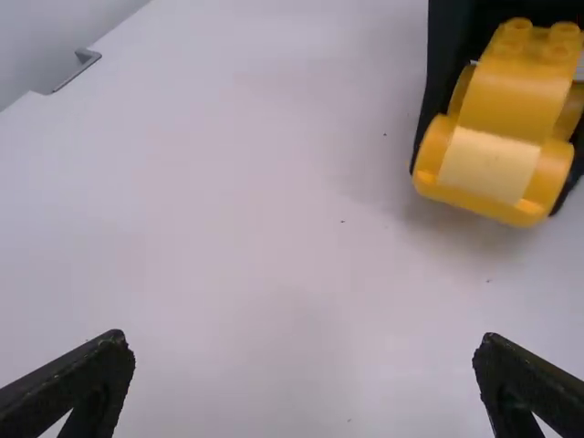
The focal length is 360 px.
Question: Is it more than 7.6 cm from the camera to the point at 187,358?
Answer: yes

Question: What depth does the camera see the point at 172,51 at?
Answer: Roughly 32 cm.

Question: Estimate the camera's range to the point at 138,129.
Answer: It's 27 cm away.

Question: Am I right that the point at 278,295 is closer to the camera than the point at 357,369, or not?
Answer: no

